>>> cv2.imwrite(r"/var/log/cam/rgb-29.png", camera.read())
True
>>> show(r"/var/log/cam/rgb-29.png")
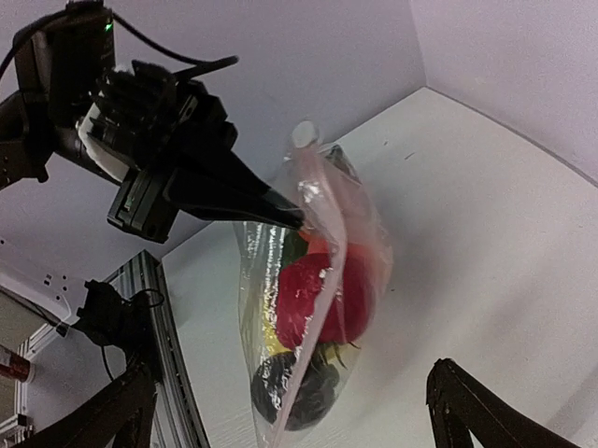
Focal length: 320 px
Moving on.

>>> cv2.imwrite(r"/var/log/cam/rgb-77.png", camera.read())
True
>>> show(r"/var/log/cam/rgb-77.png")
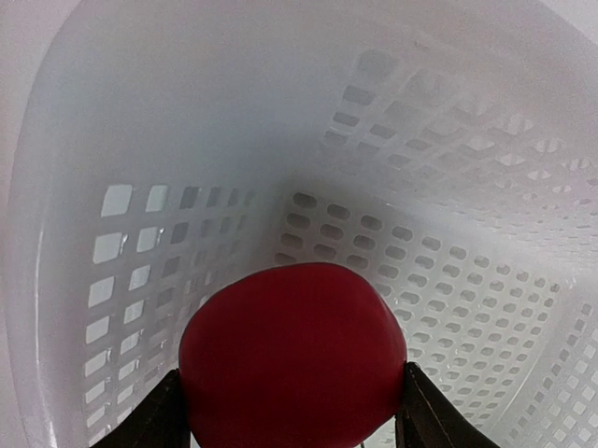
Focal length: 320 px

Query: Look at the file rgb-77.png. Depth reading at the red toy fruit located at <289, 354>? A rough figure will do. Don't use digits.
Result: Eighty-one millimetres
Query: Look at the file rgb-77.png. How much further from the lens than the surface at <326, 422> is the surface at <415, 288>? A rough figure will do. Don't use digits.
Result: Seventy-three millimetres
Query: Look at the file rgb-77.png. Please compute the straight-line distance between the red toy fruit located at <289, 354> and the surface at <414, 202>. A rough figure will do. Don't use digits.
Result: Eighty-seven millimetres
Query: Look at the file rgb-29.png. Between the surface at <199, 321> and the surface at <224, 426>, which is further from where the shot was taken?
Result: The surface at <199, 321>
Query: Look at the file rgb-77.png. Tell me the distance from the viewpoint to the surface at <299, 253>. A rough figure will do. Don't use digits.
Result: One hundred forty-eight millimetres
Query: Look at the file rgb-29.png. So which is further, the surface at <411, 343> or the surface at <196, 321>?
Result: The surface at <196, 321>
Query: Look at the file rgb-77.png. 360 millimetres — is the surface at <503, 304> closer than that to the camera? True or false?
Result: True
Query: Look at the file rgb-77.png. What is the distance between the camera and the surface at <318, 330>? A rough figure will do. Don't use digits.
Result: Eighty-four millimetres
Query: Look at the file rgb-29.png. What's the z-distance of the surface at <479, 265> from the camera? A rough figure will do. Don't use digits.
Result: Three hundred seventy-nine millimetres
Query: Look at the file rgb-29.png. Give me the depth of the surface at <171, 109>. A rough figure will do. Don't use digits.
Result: One hundred sixty millimetres
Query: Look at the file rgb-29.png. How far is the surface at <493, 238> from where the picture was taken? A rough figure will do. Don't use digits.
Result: Three hundred ninety-one millimetres
